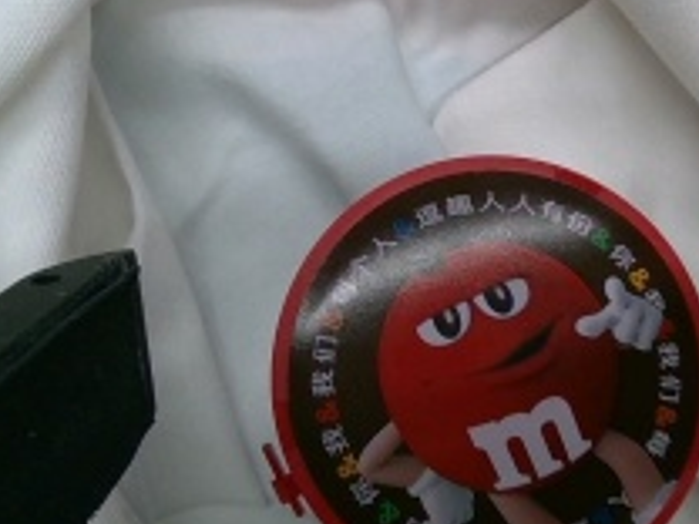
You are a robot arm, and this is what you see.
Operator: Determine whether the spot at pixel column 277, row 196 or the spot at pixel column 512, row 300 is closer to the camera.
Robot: The spot at pixel column 512, row 300 is nearer.
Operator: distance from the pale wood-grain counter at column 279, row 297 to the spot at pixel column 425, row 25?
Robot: I can't find the pale wood-grain counter in this picture.
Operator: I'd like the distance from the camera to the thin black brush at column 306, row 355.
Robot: This photo doesn't show any thin black brush.
